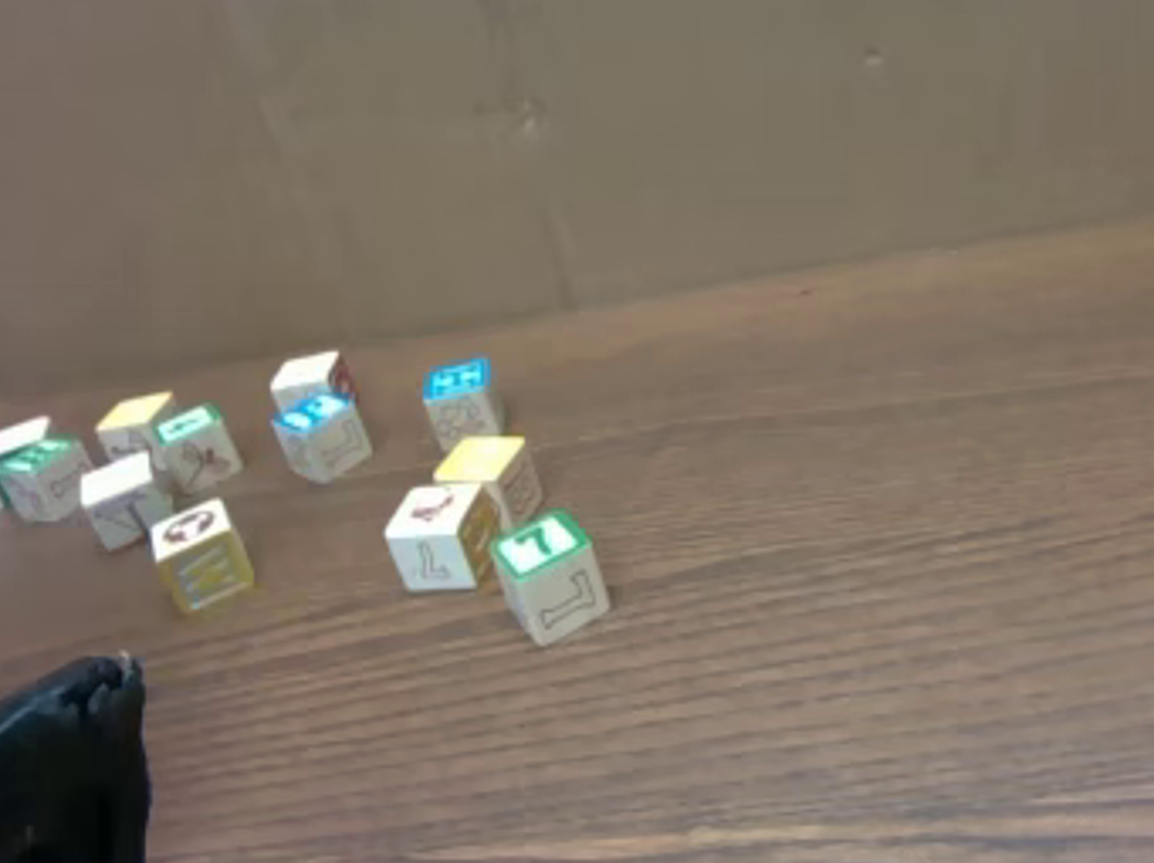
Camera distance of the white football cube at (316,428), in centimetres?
52 centimetres
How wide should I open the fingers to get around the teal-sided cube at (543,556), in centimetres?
3 centimetres
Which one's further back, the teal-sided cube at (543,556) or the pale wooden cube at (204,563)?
The pale wooden cube
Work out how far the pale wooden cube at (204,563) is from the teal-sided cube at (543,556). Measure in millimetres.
162 millimetres
